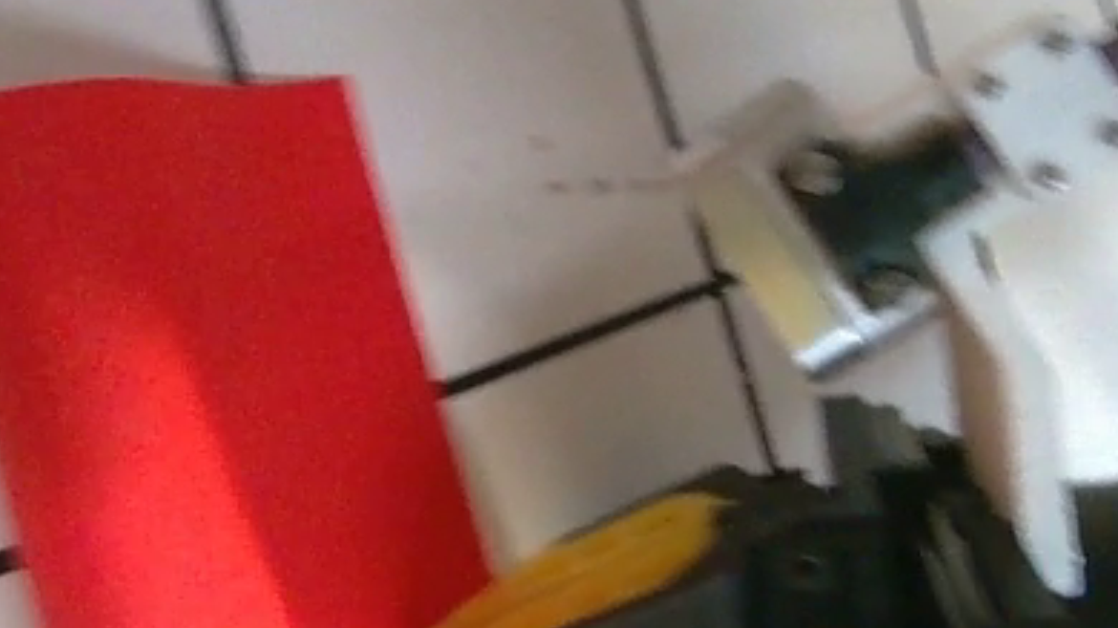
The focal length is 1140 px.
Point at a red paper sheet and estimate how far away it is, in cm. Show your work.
Position in the image: (230, 468)
Opposite edges: (40, 614), (461, 490)
Span in pixels = √((461 - 40)² + (614 - 490)²) = 439 px
Physical span ≈ 8.0 cm
Depth = focal length · physical span / span in pixels = 1140 · 8.0 / 439 = 20.8 cm
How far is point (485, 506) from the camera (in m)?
0.223
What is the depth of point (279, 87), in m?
0.211
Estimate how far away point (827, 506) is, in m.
0.171
